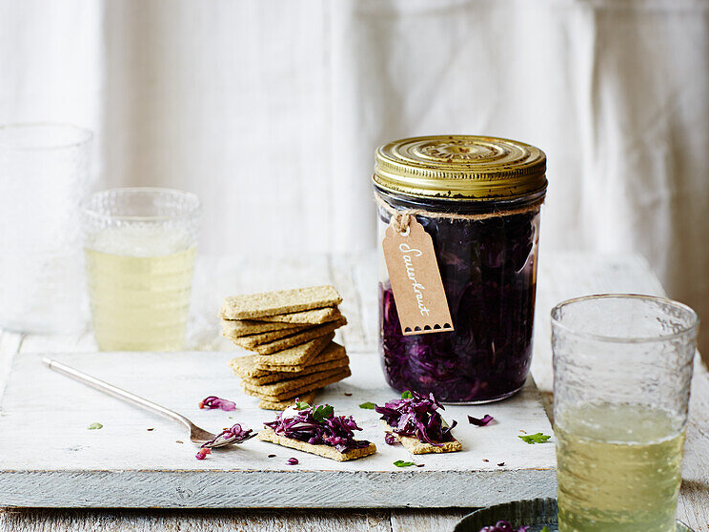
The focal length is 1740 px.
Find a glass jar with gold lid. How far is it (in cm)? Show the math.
Position in the image: (458, 263)
Endpoints: (455, 402), (460, 135)
Apparent size = √((460 - 455)² + (402 - 135)²) = 267 px
Real size ≈ 16.3 cm
Distance from the camera = focal length × real size / apparent size = 1740 × 16.3 / 267 = 106.2 cm
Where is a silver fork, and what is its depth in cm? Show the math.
Position in the image: (135, 400)
Endpoints: (43, 358), (228, 445)
Apparent size = √((228 - 43)² + (445 - 358)²) = 204 px
Real size ≈ 12.9 cm
Distance from the camera = focal length × real size / apparent size = 1740 × 12.9 / 204 = 110.0 cm
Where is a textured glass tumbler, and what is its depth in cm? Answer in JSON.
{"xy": [621, 427], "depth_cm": 89.9}
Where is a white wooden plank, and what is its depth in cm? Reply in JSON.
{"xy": [245, 470], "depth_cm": 100.2}
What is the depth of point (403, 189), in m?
1.05
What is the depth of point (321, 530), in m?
1.00
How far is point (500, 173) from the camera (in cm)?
103.2
